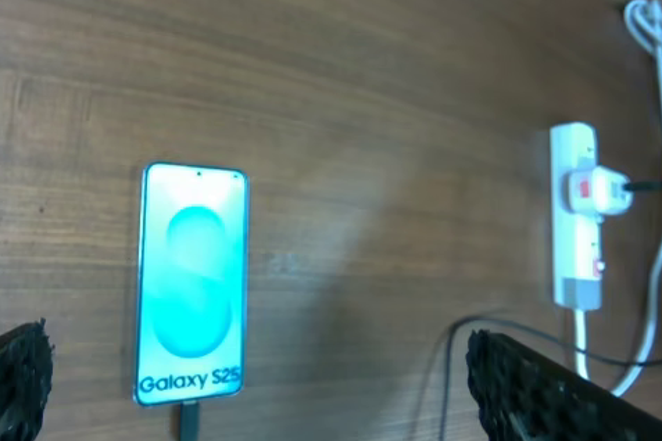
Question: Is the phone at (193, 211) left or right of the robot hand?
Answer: Left.

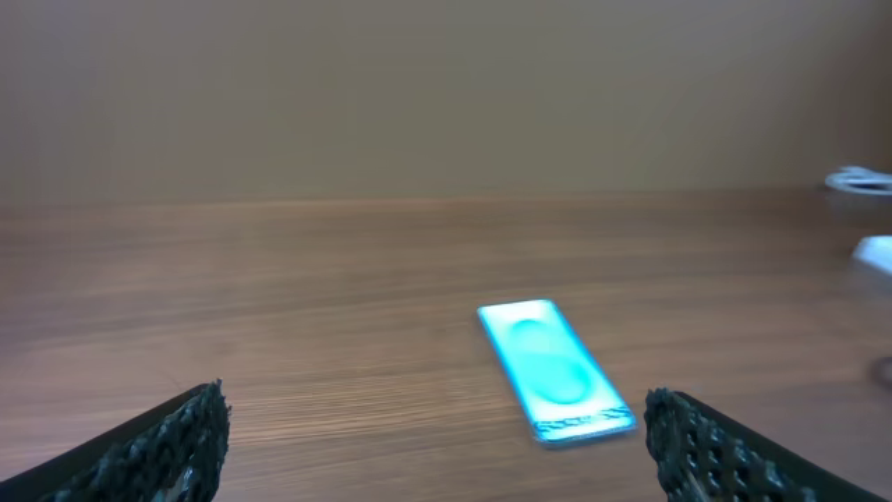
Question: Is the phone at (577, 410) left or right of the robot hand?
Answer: Right.

